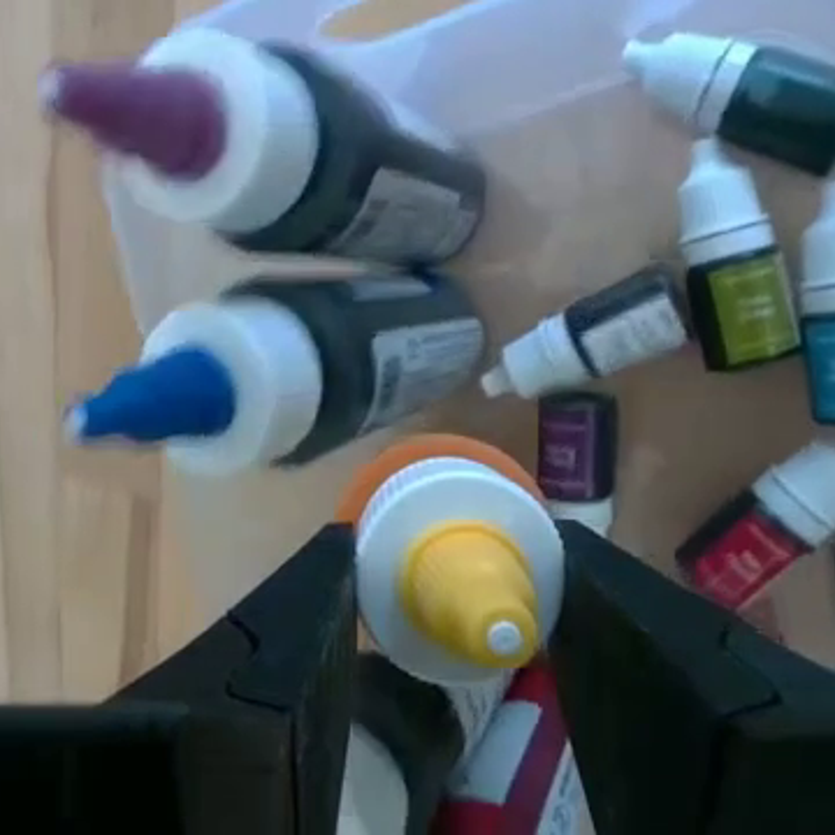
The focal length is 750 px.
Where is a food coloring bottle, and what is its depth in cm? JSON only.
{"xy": [267, 154], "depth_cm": 11.1}
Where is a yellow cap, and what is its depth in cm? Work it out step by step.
Position in the image: (469, 594)
Endpoints: (468, 520), (468, 662)
Span in the image = 662 − 520 = 142 px
Actual span ≈ 1.7 cm
Depth = focal length × actual span ÷ span in the image = 750 × 1.7 ÷ 142 = 9.0 cm
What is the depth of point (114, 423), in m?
0.11
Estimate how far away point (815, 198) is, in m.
0.16
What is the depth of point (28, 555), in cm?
28.9
